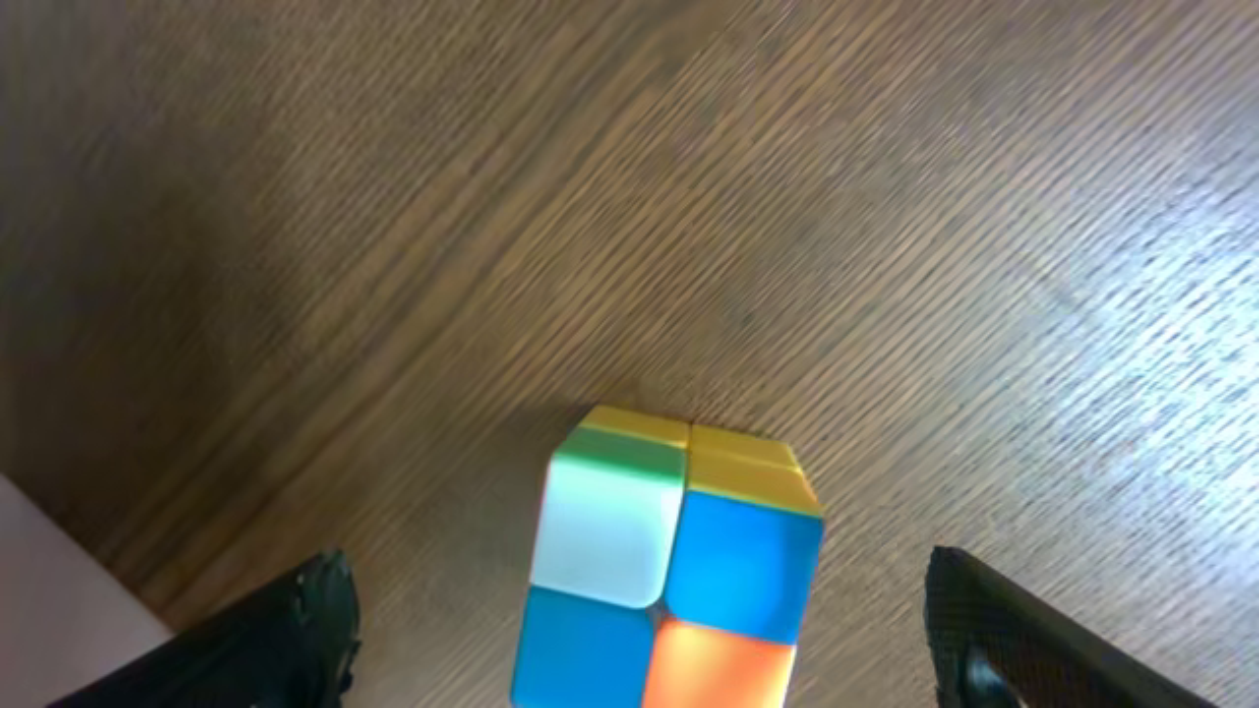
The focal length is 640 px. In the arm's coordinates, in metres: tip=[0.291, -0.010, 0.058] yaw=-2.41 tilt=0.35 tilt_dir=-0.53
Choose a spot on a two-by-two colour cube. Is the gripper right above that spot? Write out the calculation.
Two-by-two colour cube: pixel (671, 581)
Going straight down, the gripper lands at: (634, 541)
Offset right in the picture ≈ 0.007 m
Offset up in the picture ≈ -0.007 m
Picture right, in the arm's axes = (cos(yaw), sin(yaw)) = (cos(-2.41), sin(-2.41)) = (-0.744, -0.668)
Picture up, in the arm's axes = (-sin(yaw), cos(yaw)) = (0.668, -0.744)
Move = offset right · picture right + offset up · picture up = 0.007 · (-0.744, -0.668) + (-0.007) · (0.668, -0.744) = (-0.010, 0.001) m
Goal = tip + move = (0.291, -0.010) + (-0.010, 0.001) = (0.281, -0.009) m
Distance to move = √((-0.010)² + 0.001²) = 0.010 m
Lined up (within 0.02 m)? 0.010 < 0.02, so yes
